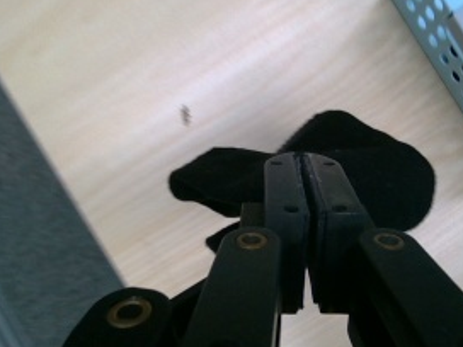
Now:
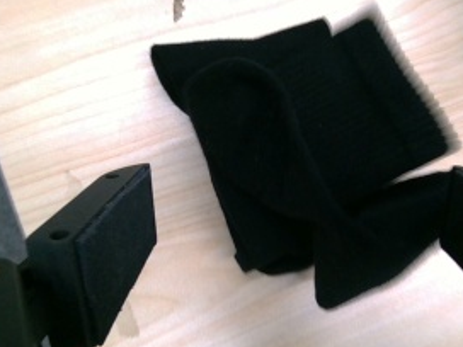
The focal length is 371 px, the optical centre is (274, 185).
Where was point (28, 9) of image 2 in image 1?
[94, 141]
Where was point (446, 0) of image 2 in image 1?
[370, 62]
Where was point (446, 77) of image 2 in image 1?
[383, 117]
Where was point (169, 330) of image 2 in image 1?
hidden
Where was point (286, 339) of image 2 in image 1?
[304, 320]
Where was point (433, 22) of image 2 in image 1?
[363, 81]
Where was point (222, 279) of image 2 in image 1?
hidden
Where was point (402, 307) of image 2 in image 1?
hidden
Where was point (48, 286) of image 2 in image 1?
on the gripper
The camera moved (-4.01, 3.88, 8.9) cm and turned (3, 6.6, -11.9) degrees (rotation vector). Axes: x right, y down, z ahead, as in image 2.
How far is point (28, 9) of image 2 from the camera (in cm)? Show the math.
Same point in image 1: (94, 141)
Lens distortion: small
Corrected for the turn = (94, 141) rotated by (-3, -6.6, 11.9) degrees = (52, 116)
Shift in y = 116 - 9 = 107 px
Pixels from centre = 116 - 185 = -69 px
Depth = (focal length × move down - pixels from centre × move ahead) / shift = (371 × 3.88 - (-69) × 8.9) / 107 = (1439.48 - (-614.1)) / 107 = 2053.58 / 107 = 19.2 cm
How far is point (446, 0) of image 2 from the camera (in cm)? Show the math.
Same point in image 1: (370, 62)
Lens distortion: small
Corrected for the turn = (370, 62) rotated by (-3, -6.6, 11.9) degrees = (345, 103)
Shift in y = 103 - 0 = 103 px
Pixels from centre = 103 - 185 = -82 px
Depth = (focal length × move down - pixels from centre × move ahead) / shift = (371 × 3.88 - (-82) × 8.9) / 103 = (1439.48 - (-729.8)) / 103 = 2169.28 / 103 = 21.1 cm
